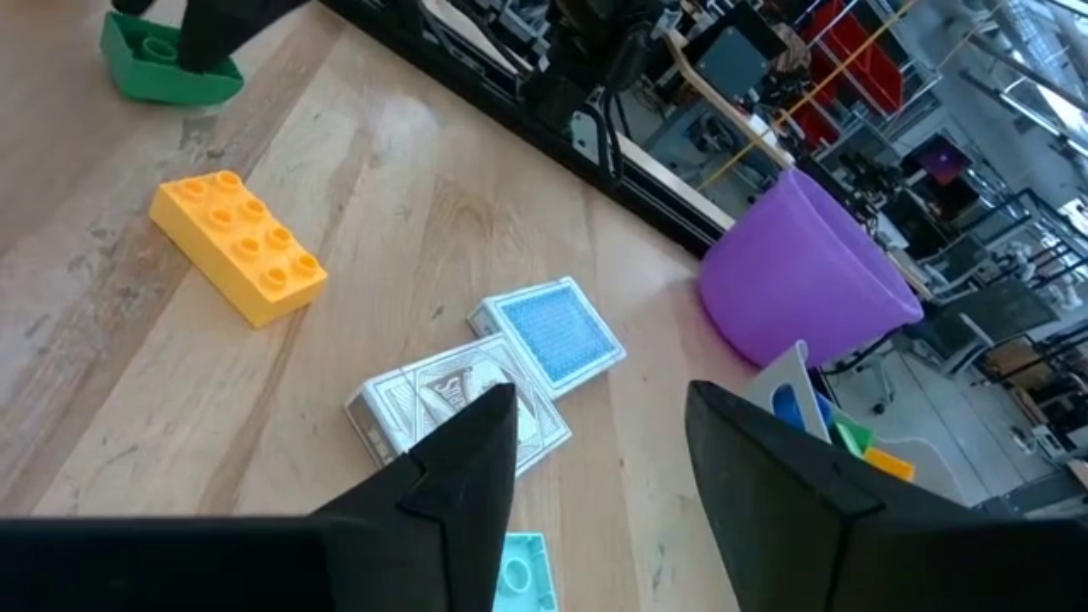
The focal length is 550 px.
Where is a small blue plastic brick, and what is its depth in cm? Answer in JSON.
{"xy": [527, 587], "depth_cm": 21.6}
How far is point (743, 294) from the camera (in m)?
0.49
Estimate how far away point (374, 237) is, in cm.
29.7
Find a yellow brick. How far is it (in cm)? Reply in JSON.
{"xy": [213, 218], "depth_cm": 21.0}
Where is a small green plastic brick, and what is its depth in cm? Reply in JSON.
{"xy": [138, 43], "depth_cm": 24.4}
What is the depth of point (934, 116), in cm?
439.7
